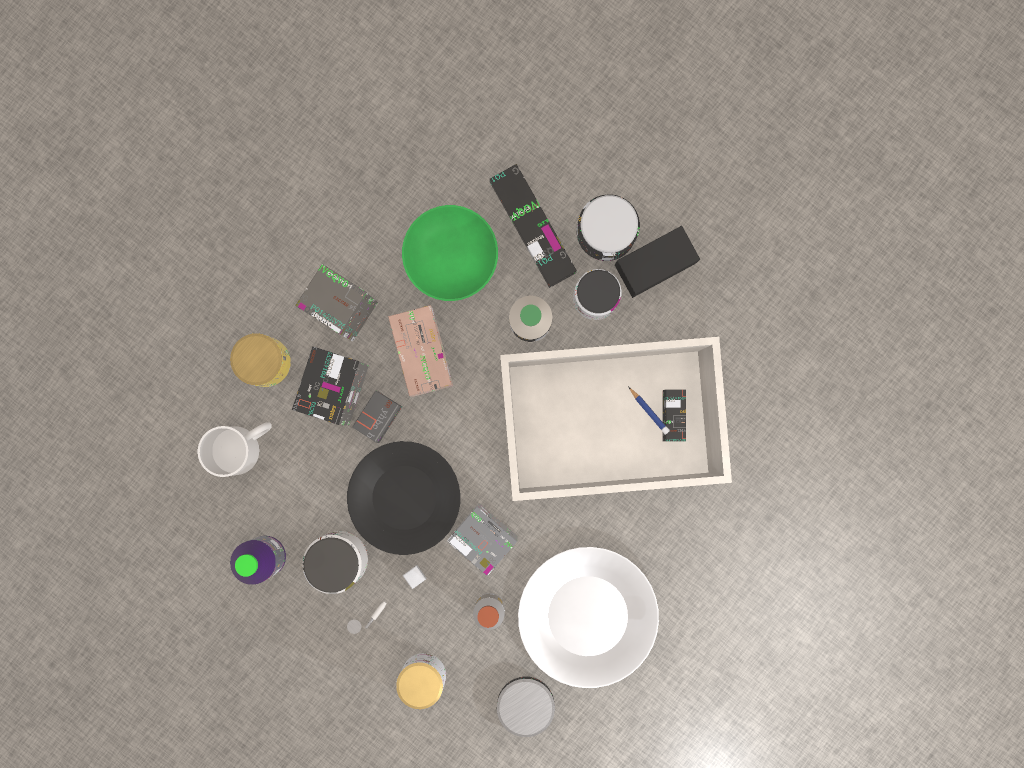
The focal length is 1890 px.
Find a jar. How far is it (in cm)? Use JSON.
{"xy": [607, 227], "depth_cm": 270.6}
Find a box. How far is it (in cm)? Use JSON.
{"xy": [420, 351], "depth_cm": 273.6}
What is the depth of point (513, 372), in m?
2.805
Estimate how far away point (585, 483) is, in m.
2.772
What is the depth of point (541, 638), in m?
2.787
